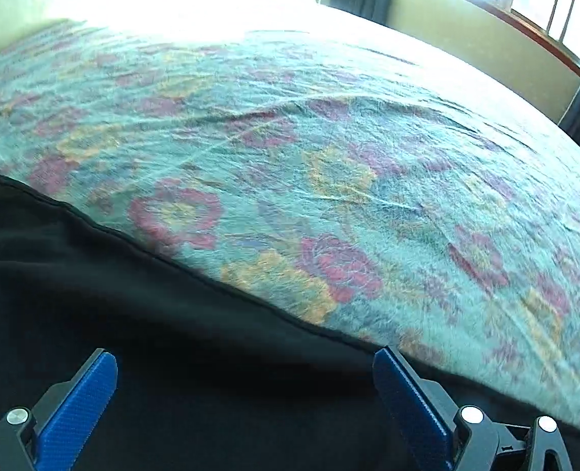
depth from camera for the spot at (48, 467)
43 millimeters.
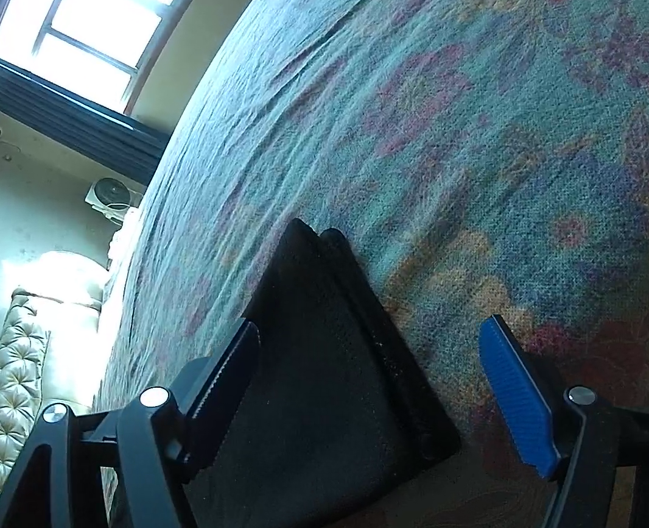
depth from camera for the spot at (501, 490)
101 millimeters.
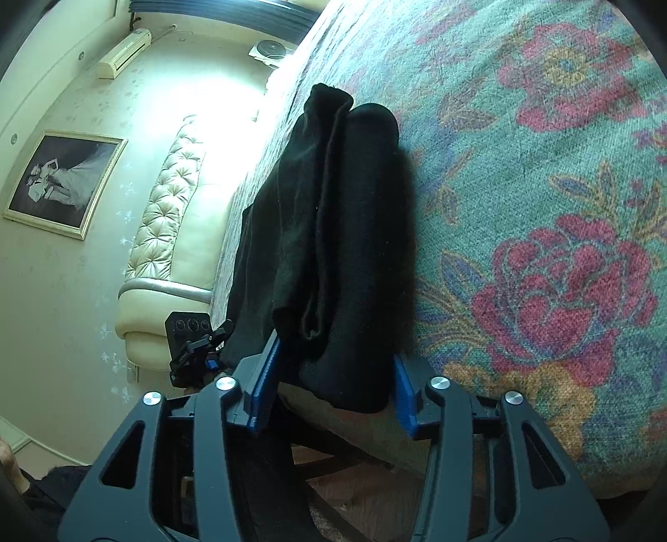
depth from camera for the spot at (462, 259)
97 millimeters.
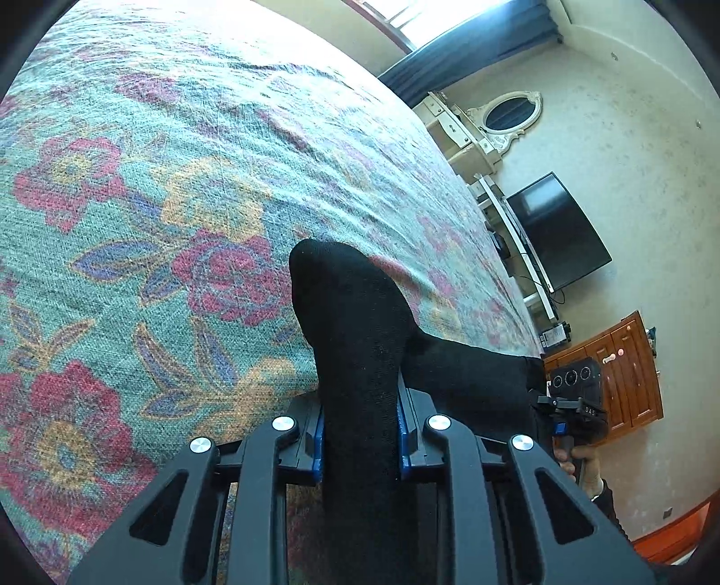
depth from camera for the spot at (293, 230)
176 millimeters.
